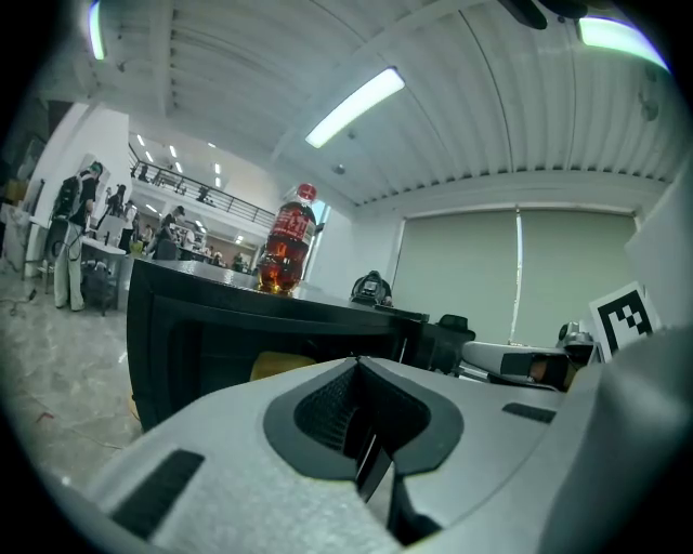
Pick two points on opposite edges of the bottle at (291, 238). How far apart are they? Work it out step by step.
Physical span ≈ 5.5 cm
Endpoints: (269, 232), (309, 244)
Apparent span = √((309 − 269)² + (244 − 232)²) = 42 px
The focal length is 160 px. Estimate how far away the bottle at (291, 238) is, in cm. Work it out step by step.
Distance = focal length × physical span / apparent span = 160 × 5.5 / 42 = 21.0 cm
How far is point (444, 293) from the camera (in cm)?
194.9
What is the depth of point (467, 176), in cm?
171.8
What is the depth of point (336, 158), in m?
2.047
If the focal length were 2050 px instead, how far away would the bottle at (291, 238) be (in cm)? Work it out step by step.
Distance = focal length × physical span / apparent span = 2050 × 5.5 / 42 = 268.5 cm
